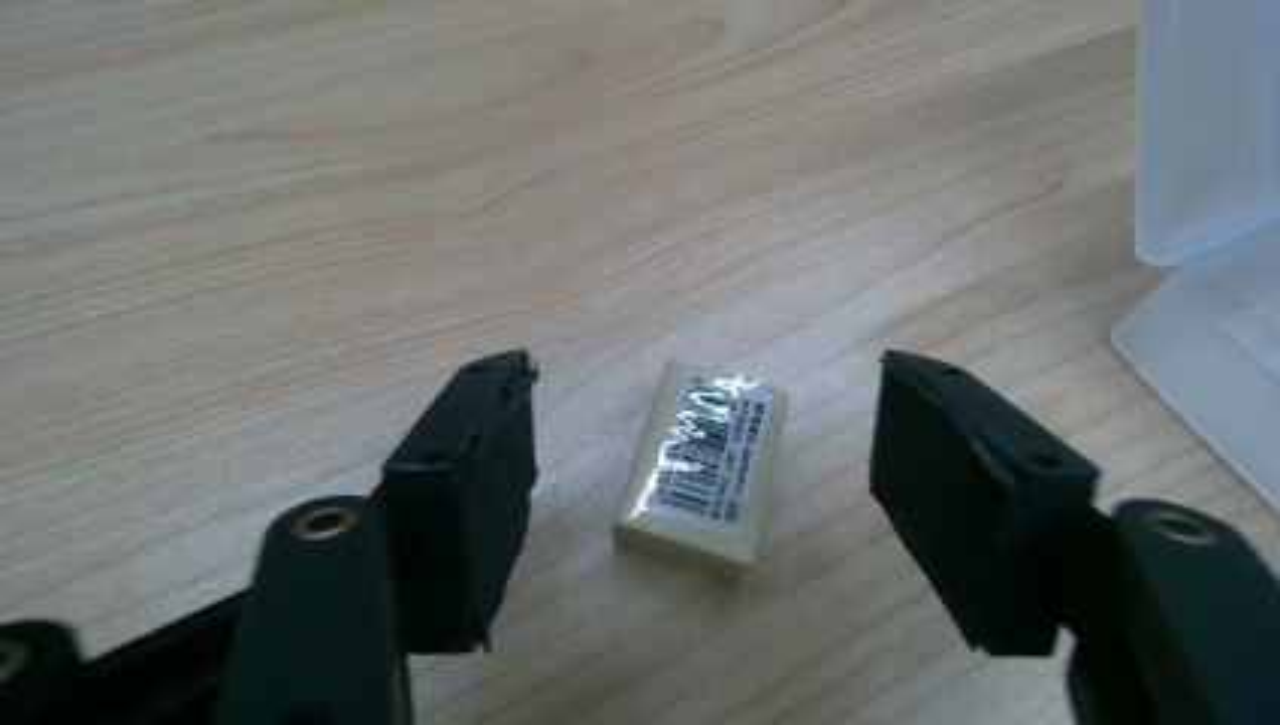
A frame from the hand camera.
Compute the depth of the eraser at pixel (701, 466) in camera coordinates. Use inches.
approx. 4.2 inches
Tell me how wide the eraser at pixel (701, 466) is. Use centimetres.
approx. 2.2 centimetres
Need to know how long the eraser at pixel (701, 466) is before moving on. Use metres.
approx. 0.033 metres
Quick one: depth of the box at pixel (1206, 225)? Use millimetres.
approx. 131 millimetres
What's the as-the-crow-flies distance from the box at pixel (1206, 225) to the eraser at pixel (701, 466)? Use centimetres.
approx. 11.5 centimetres
